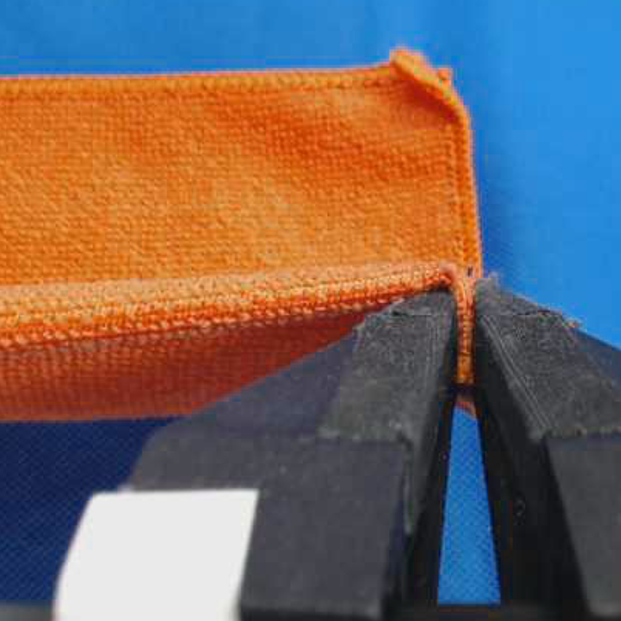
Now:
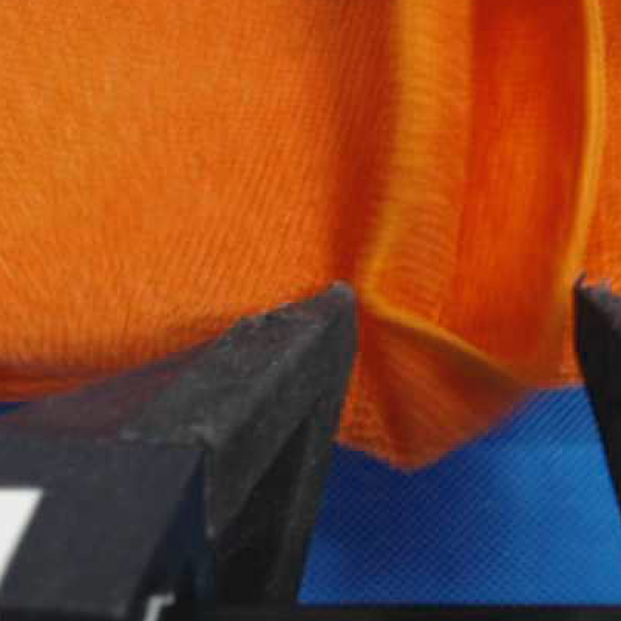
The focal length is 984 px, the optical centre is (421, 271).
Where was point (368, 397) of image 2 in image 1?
out of view
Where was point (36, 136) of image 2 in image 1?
out of view
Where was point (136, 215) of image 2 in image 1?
out of view
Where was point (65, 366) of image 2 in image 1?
out of view
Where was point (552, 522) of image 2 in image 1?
out of view
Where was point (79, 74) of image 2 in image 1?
out of view
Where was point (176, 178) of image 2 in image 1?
out of view
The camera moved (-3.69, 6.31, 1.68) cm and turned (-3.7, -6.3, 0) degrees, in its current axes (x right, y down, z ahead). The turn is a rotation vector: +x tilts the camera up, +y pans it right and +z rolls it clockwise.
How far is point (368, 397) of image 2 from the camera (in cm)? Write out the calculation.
Match in image 1: out of view, so can't triangulate
Estimated depth: about 18.4 cm
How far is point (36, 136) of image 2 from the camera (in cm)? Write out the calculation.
Match in image 1: out of view, so can't triangulate
Estimated depth: about 19.4 cm
